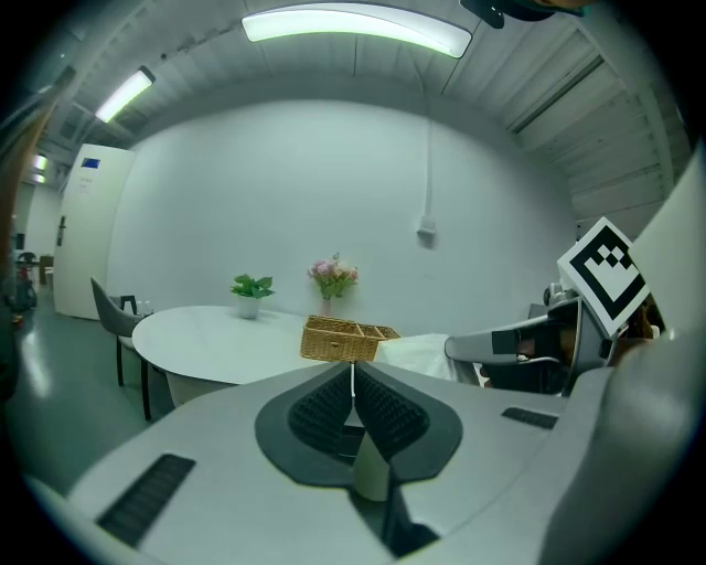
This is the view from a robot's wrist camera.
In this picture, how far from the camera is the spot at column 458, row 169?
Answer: Depth: 91.6 centimetres.
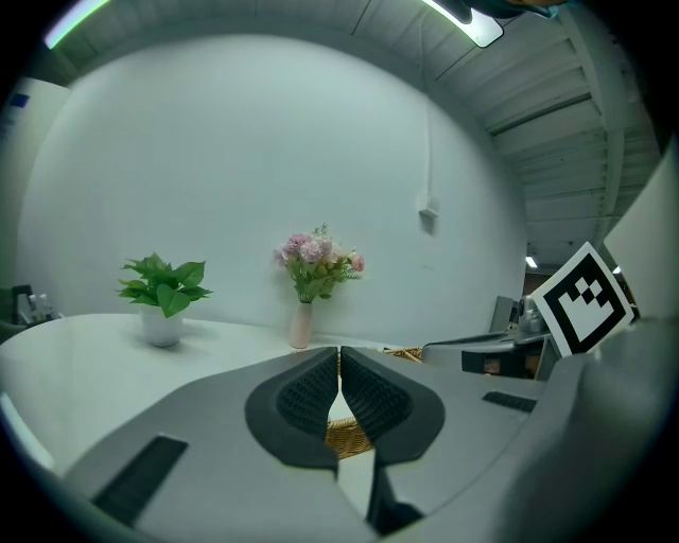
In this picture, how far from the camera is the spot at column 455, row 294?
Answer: Depth: 79.8 centimetres.
